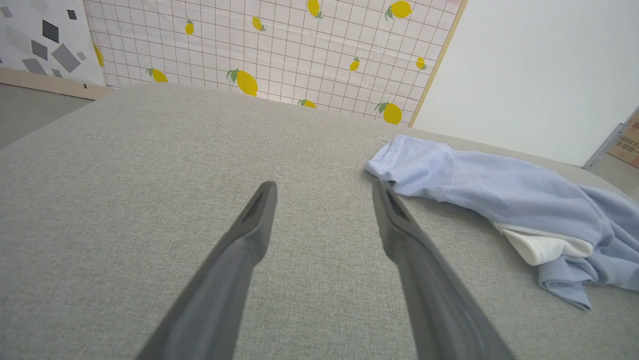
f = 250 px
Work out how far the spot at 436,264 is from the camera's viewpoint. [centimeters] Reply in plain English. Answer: The spot at 436,264 lies at roughly 6.4 cm from the camera.
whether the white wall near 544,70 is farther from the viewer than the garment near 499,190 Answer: yes
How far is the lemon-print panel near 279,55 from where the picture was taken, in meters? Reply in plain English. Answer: The lemon-print panel near 279,55 appears at a camera distance of 0.873 m.
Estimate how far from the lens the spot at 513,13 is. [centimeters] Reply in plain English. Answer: In this image, the depth of the spot at 513,13 is roughly 90.3 cm.
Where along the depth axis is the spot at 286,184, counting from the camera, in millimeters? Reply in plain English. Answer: The spot at 286,184 has a depth from the camera of 260 mm.
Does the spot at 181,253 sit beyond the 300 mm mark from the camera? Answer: no
